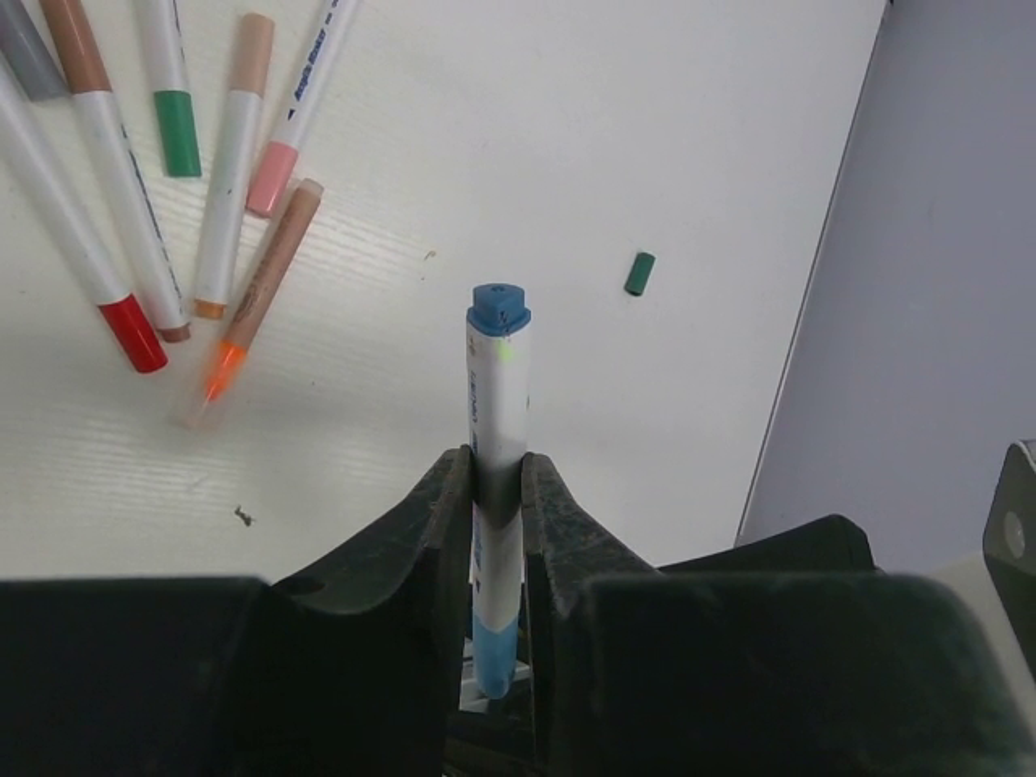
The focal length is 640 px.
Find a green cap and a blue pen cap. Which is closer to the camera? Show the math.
Green cap: pixel (174, 109), depth: about 23.4 cm
Blue pen cap: pixel (497, 311), depth: about 12.1 cm
Compare the depths: 12.1 < 23.4
Closer to the camera: blue pen cap
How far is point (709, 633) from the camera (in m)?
0.03
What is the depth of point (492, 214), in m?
0.36
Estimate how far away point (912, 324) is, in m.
0.65
